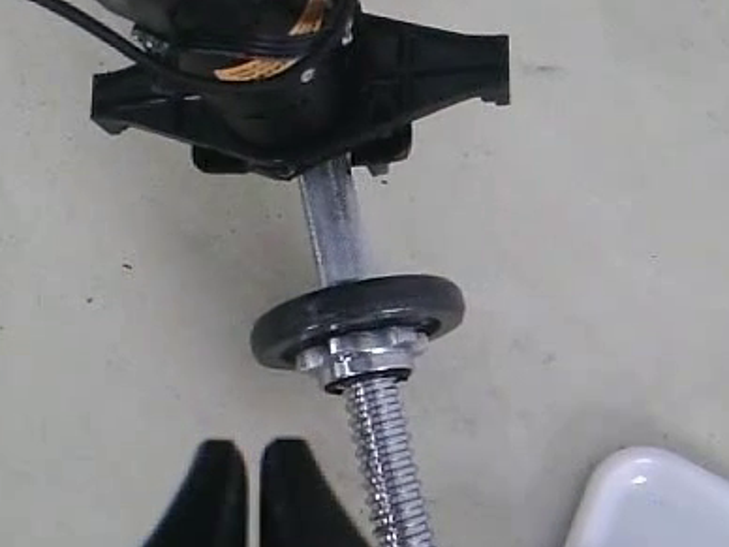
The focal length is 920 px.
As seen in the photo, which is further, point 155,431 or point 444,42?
point 155,431

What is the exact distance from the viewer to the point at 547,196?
50.4 centimetres

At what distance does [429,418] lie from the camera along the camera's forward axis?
0.448 metres

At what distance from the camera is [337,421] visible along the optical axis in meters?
0.437

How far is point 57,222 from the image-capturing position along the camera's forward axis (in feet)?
1.444

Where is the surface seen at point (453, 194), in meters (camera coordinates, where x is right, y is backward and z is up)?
(0.046, -0.492, 0.041)

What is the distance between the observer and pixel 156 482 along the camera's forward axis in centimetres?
41.0

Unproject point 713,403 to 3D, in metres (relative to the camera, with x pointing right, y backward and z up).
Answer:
(0.170, -0.482, -0.064)

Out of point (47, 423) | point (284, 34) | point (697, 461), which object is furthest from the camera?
point (697, 461)

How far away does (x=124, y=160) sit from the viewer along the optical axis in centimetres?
45.9

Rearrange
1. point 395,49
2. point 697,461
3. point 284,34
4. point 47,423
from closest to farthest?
1. point 284,34
2. point 395,49
3. point 47,423
4. point 697,461

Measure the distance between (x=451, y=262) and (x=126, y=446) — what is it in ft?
0.608

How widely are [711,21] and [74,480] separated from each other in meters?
0.439

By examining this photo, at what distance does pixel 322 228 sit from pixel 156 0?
126 mm

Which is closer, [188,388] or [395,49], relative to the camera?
[395,49]

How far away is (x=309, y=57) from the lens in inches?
11.29

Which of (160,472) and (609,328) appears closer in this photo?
(160,472)

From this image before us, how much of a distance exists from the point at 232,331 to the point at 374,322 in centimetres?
13.9

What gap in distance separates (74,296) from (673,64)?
1.180 feet

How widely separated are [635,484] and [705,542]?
0.040 m

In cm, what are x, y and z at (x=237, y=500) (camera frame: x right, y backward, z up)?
(-1.4, -9.8, -2.4)

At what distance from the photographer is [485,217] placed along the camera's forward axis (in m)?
0.492

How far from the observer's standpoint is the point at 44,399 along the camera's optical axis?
41.1 centimetres
